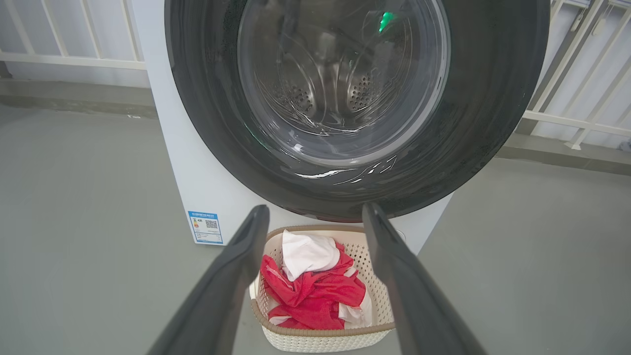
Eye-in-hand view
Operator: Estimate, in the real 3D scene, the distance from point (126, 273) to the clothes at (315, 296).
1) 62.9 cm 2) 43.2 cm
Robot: 2
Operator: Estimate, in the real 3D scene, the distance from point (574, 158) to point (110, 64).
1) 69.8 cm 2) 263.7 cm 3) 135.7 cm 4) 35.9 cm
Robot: 2
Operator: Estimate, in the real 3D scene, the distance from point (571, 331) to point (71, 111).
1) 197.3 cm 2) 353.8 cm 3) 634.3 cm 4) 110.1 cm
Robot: 1
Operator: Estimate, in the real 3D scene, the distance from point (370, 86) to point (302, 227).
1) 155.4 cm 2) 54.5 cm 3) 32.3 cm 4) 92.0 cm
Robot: 3
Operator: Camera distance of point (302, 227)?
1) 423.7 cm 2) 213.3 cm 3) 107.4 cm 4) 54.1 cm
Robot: 4
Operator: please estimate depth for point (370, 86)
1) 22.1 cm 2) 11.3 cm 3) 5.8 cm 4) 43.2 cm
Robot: 4
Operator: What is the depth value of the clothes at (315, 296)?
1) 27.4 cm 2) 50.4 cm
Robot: 2
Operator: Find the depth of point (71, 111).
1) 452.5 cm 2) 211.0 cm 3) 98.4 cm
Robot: 3
